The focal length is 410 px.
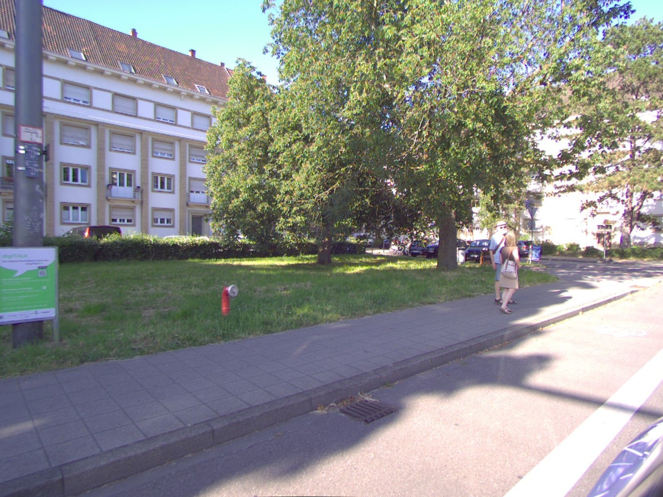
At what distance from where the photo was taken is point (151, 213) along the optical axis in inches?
1453

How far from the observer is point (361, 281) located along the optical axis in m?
11.1

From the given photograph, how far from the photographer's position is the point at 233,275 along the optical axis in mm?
12889

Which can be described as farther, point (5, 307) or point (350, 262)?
point (350, 262)

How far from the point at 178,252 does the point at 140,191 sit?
1768cm

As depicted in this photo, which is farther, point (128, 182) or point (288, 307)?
point (128, 182)

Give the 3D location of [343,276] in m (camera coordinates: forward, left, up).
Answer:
(12.70, -0.35, -0.83)

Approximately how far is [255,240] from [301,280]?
4448 mm

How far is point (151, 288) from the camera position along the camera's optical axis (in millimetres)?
9985

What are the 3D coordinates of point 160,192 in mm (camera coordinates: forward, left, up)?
(37481, 15994, 4988)

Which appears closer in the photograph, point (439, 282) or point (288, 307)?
point (288, 307)

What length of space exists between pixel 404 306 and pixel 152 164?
1369 inches

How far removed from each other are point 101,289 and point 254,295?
373 centimetres

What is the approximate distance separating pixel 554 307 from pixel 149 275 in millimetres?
10733

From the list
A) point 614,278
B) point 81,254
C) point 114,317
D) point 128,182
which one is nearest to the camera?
point 114,317

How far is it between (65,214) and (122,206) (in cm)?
450

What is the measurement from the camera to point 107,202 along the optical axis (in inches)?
1343

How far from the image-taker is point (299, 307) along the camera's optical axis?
7.46 metres

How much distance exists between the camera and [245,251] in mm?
25077

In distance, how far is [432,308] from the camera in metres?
8.17

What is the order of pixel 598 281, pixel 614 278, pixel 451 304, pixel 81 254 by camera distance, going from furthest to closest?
pixel 81 254 > pixel 614 278 > pixel 598 281 > pixel 451 304

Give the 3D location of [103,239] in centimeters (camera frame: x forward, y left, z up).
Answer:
(1919, 1097, 42)

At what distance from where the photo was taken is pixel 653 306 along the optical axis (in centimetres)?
979
